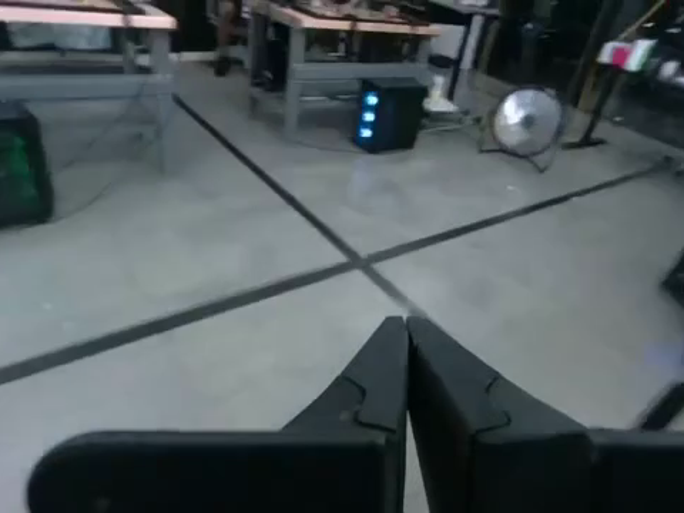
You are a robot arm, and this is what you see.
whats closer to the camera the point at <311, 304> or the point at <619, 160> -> point at <311, 304>
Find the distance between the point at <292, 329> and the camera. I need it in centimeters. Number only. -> 183
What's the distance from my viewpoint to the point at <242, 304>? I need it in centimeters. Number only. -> 192
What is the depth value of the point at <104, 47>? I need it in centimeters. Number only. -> 252
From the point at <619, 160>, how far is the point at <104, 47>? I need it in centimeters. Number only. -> 401
